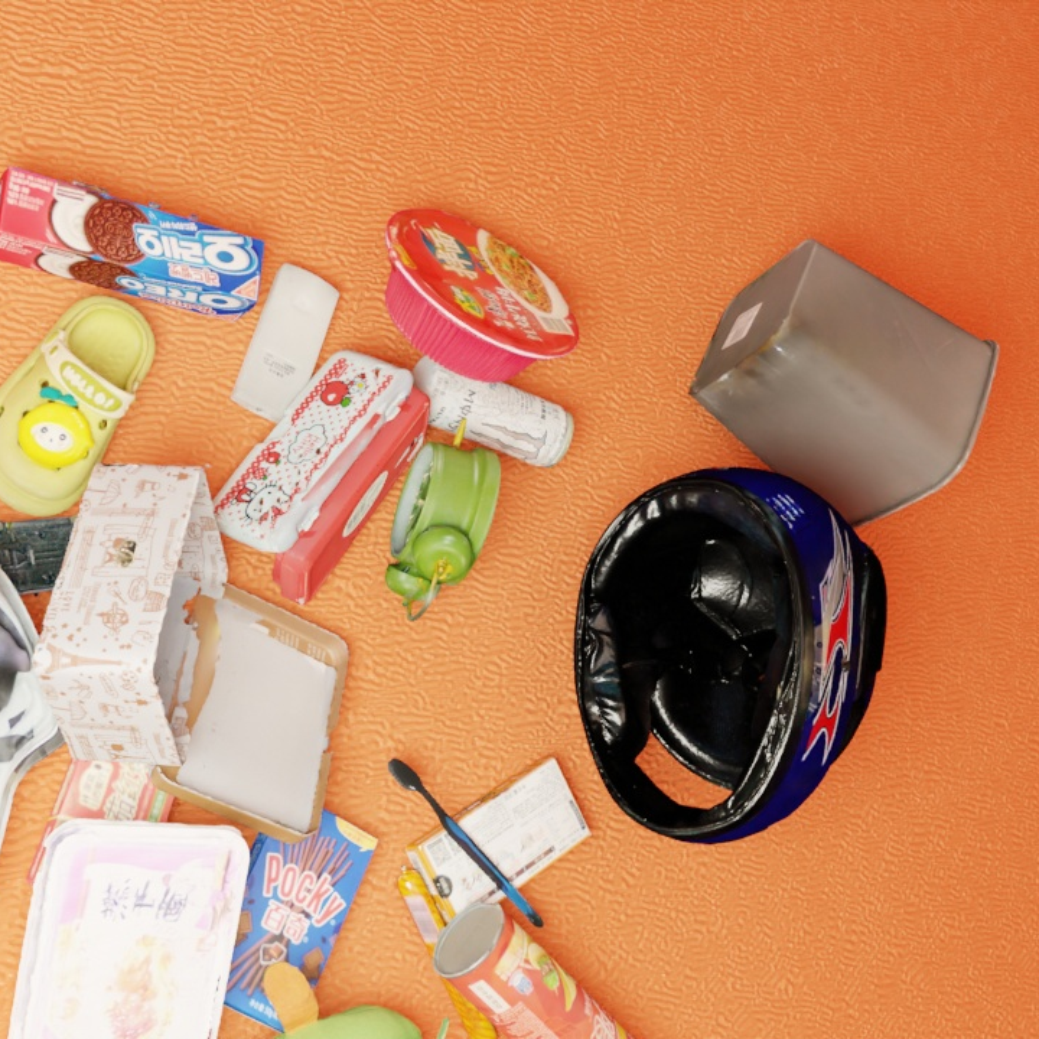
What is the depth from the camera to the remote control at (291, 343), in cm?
109.9
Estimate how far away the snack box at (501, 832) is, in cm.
108.5
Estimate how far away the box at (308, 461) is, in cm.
106.1
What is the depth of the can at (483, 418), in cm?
116.1
